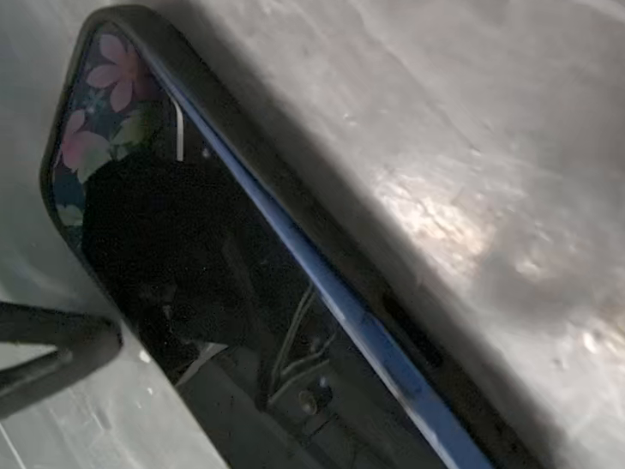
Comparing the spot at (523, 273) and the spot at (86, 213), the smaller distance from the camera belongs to the spot at (523, 273).
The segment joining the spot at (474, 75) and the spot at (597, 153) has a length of 1.0 inches.
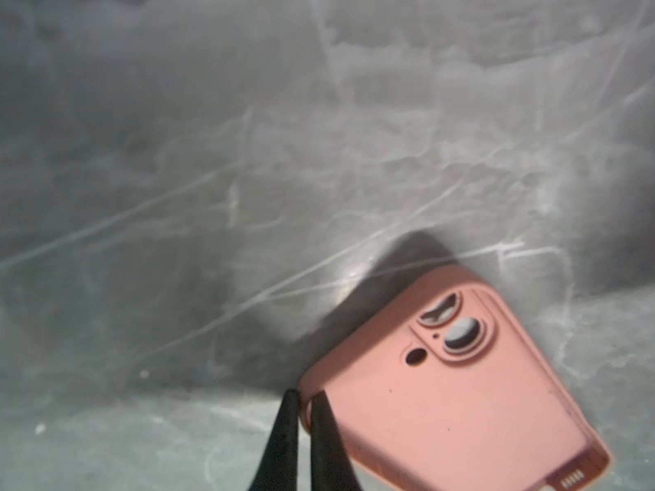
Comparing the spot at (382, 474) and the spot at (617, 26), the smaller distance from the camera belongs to the spot at (617, 26).
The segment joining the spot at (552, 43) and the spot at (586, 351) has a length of 4.5 inches.
